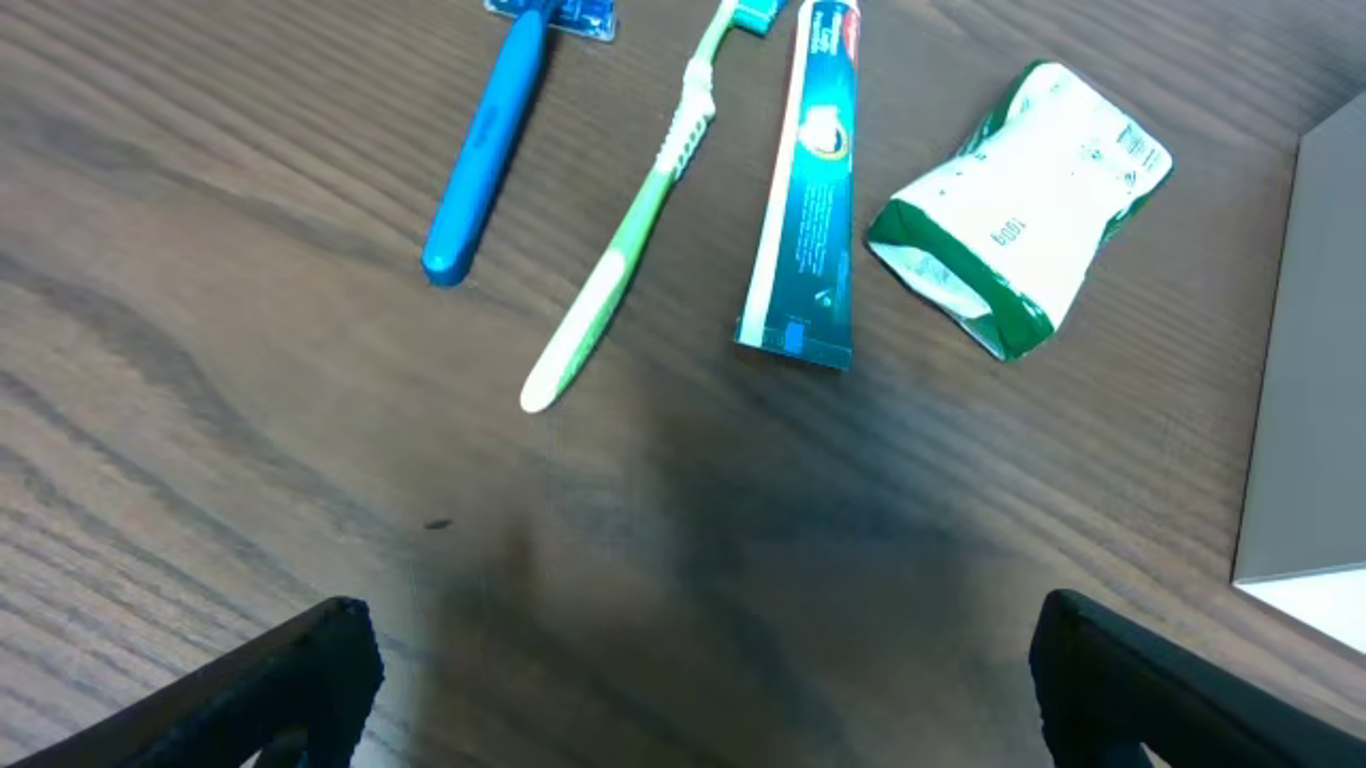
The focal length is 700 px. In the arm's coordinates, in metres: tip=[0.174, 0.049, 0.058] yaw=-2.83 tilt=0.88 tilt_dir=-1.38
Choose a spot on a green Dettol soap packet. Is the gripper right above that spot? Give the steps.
Green Dettol soap packet: pixel (989, 233)
Going straight down, the gripper lands at: (637, 654)
Offset right in the picture ≈ 0.087 m
Offset up in the picture ≈ 0.104 m
Picture right, in the arm's axes = (cos(yaw), sin(yaw)) = (cos(-2.83), sin(-2.83)) = (-0.952, -0.307)
Picture up, in the arm's axes = (-sin(yaw), cos(yaw)) = (0.307, -0.952)
Move = offset right · picture right + offset up · picture up = 0.087 · (-0.952, -0.307) + 0.104 · (0.307, -0.952) = (-0.051, -0.126) m
New position = tip + move = (0.174, 0.049) + (-0.051, -0.126) = (0.123, -0.077) m
Distance to move = √((-0.051)² + (-0.126)²) = 0.136 m
Lined up (within 0.02 m)? 0.136 ≥ 0.02, so no
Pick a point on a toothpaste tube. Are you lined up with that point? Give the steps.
Toothpaste tube: pixel (795, 318)
Going straight down, the gripper lands at: (637, 654)
Offset right in the picture ≈ 0.040 m
Offset up in the picture ≈ 0.087 m
Picture right, in the arm's axes = (cos(yaw), sin(yaw)) = (cos(-2.83), sin(-2.83)) = (-0.952, -0.307)
Picture up, in the arm's axes = (-sin(yaw), cos(yaw)) = (0.307, -0.952)
Move = offset right · picture right + offset up · picture up = 0.040 · (-0.952, -0.307) + 0.087 · (0.307, -0.952) = (-0.011, -0.095) m
New position = tip + move = (0.174, 0.049) + (-0.011, -0.095) = (0.163, -0.046) m
Distance to move = √((-0.011)² + (-0.095)²) = 0.096 m
Lined up (within 0.02 m)? 0.096 ≥ 0.02, so no
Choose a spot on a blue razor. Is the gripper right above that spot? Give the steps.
Blue razor: pixel (449, 257)
Going straight down, the gripper lands at: (637, 654)
Offset right in the picture ≈ -0.054 m
Offset up in the picture ≈ 0.097 m
Picture right, in the arm's axes = (cos(yaw), sin(yaw)) = (cos(-2.83), sin(-2.83)) = (-0.952, -0.307)
Picture up, in the arm's axes = (-sin(yaw), cos(yaw)) = (0.307, -0.952)
Move = offset right · picture right + offset up · picture up = -0.054 · (-0.952, -0.307) + 0.097 · (0.307, -0.952) = (0.081, -0.076) m
New position = tip + move = (0.174, 0.049) + (0.081, -0.076) = (0.255, -0.027) m
Distance to move = √(0.081² + (-0.076)²) = 0.111 m
Lined up (within 0.02 m)? 0.111 ≥ 0.02, so no
